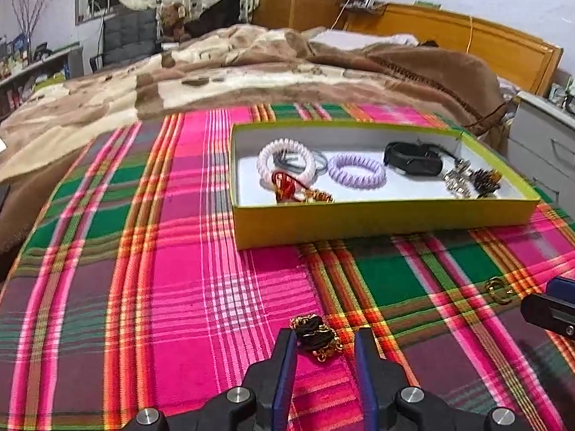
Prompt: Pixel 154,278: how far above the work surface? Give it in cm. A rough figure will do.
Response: 0 cm

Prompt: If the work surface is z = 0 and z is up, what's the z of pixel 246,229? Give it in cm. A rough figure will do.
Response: 2 cm

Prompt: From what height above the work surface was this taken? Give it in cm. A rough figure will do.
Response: 14 cm

